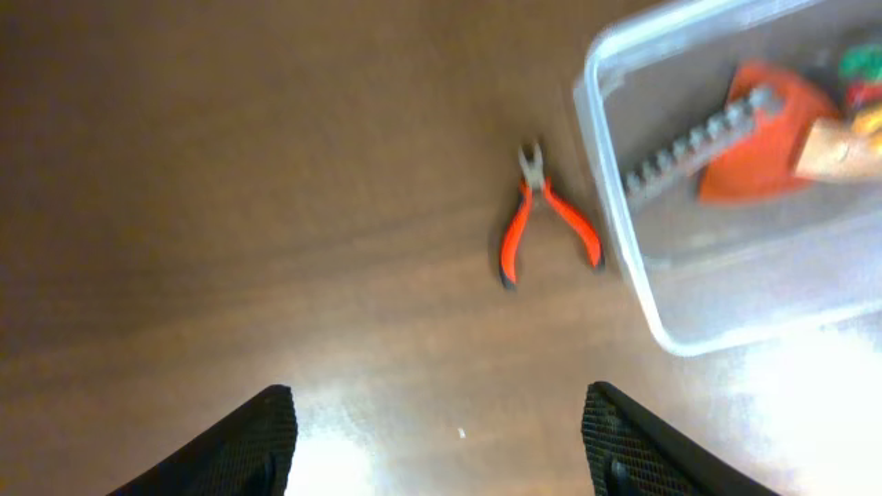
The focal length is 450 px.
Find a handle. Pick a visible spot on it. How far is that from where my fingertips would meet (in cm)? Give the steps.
Where the fingertips would meet: at (438, 407), depth ≈ 9.5 cm
Handle: at (525, 205), depth ≈ 34.2 cm
Ahead = object depth − fingertip depth = 34.2 − 9.5 = 24.7 cm
Right of the fingertips ≈ 6.4 cm
Down from the fingertips ≈ -6.6 cm
Straight-line distance = √(ahead² + right² + down²) = √(24.7² + 6.4² + (-6.6)²) = 26.4 cm
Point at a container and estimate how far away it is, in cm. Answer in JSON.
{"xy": [751, 273], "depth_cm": 34.5}
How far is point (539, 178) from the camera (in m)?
0.34
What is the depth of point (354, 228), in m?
0.37
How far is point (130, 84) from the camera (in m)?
0.36
